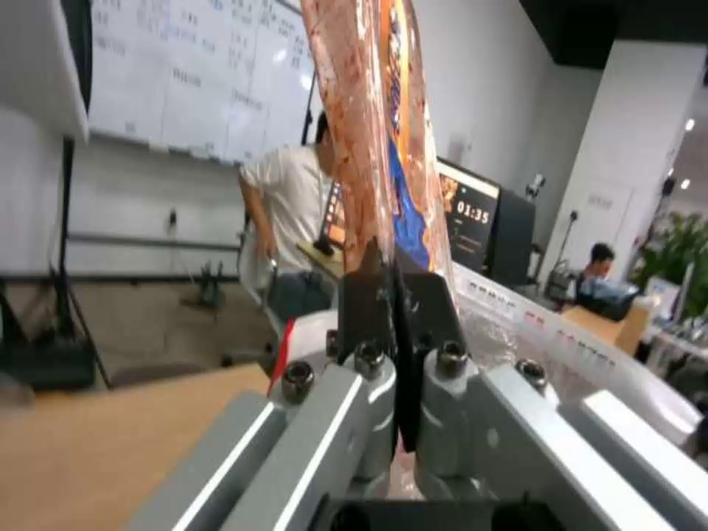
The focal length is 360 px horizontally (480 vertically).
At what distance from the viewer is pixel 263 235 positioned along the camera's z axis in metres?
1.694

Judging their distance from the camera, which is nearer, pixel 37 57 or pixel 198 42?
pixel 37 57

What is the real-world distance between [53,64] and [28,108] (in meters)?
0.219

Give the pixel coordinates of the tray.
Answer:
[549, 330]

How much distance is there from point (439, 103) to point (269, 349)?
279.4cm

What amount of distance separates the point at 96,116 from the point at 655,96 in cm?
530.0

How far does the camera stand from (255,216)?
66.84 inches

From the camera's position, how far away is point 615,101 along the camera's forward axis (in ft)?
13.813

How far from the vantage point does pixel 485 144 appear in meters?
4.744

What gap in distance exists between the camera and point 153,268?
2615 millimetres

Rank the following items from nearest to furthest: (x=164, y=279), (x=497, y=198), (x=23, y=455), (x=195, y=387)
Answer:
(x=23, y=455)
(x=195, y=387)
(x=497, y=198)
(x=164, y=279)

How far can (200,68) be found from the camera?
2.378 m

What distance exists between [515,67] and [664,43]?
1514mm

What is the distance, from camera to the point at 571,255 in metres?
4.563

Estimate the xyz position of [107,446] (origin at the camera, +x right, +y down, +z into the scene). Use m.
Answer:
(-0.350, 0.194, 0.501)

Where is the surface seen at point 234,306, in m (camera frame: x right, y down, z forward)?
(-0.932, 0.244, 2.801)

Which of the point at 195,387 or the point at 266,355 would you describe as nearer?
the point at 195,387

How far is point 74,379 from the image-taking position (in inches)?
61.94
